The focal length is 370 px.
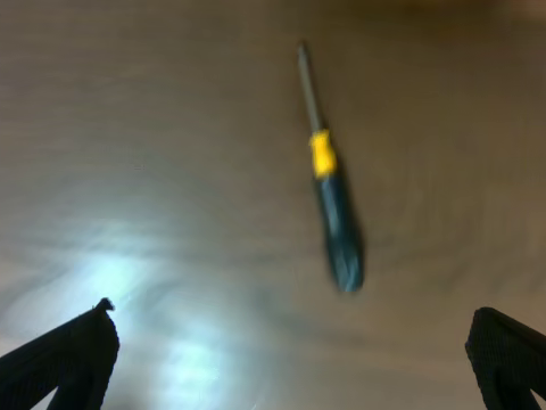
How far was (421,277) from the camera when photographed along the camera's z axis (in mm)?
248

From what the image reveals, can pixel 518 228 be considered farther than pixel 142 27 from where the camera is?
Yes

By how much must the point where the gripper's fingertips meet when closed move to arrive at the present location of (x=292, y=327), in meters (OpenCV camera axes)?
(0.010, 0.049, 0.156)

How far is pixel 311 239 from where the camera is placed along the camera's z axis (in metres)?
0.238

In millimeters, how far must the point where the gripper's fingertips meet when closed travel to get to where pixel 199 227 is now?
148

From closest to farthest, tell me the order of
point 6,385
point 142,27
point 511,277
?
point 6,385, point 142,27, point 511,277

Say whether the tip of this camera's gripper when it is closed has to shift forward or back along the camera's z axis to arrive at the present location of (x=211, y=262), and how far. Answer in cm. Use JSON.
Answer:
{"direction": "forward", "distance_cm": 14.3}

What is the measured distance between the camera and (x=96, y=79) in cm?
21.1

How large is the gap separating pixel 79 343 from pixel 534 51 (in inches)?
10.85

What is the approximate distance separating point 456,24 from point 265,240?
6.89 inches

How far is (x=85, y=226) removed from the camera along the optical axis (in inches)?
9.01

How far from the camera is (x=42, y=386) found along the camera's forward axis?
0.232 feet

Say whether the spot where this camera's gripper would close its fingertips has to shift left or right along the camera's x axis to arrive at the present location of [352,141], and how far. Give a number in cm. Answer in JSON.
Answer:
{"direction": "right", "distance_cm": 4.5}

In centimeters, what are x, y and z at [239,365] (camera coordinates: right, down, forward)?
(-2.3, 11.0, 25.5)

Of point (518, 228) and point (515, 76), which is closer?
point (515, 76)

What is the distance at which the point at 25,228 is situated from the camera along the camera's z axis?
0.228m

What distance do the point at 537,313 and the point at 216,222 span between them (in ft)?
0.784

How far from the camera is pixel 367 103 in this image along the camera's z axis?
221mm

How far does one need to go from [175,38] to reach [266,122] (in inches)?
2.71

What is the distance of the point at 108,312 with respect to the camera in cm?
24.2

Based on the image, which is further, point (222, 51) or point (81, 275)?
point (81, 275)

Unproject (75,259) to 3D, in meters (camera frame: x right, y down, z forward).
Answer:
(-0.122, 0.034, 0.233)

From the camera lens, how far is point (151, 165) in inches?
8.78

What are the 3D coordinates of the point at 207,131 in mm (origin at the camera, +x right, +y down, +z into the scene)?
(-38, -43, 220)

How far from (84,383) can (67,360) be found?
1.2cm

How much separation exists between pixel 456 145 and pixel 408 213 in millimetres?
53

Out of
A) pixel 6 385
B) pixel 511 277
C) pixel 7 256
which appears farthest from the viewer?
pixel 511 277
